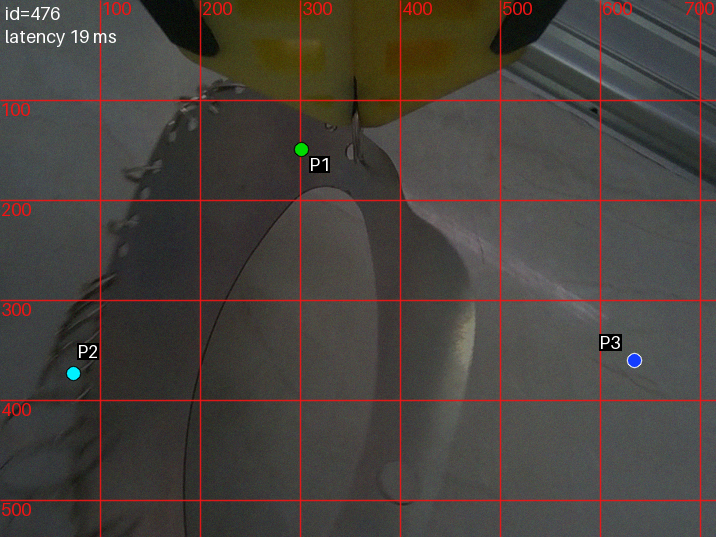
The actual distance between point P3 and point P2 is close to 20.8 centimeters.
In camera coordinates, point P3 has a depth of 17.1 centimeters.
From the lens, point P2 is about 15.2 centimeters away.
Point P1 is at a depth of 17.7 centimeters.
